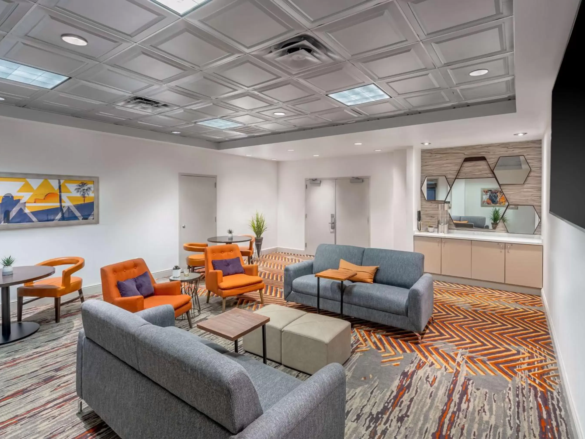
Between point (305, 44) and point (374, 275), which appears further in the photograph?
point (374, 275)

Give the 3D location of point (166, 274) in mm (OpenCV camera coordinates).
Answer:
(-2695, 1164, 6736)

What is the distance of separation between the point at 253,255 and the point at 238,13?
7094mm

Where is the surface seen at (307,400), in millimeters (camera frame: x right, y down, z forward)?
(77, 900, 1570)

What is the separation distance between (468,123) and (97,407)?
5.40 metres

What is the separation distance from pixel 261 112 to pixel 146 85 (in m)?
1.68

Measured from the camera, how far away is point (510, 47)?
2.73 metres

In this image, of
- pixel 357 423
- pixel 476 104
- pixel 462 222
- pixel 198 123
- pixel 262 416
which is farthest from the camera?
pixel 462 222

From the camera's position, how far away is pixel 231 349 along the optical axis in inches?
138

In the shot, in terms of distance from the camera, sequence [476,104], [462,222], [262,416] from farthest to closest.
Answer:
[462,222] > [476,104] > [262,416]

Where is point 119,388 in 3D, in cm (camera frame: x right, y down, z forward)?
(-108, 106, 198)

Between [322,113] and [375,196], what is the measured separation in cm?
362

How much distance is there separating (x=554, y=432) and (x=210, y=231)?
22.3 ft

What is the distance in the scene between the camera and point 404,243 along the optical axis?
679 centimetres

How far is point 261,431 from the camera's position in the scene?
52.5 inches

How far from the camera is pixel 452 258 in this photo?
20.0 feet

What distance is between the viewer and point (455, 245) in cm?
605

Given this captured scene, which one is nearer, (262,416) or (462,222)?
(262,416)

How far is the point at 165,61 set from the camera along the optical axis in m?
3.06

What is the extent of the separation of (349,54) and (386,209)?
534cm

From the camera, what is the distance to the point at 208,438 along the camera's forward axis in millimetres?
1453

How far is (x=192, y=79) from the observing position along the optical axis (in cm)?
352
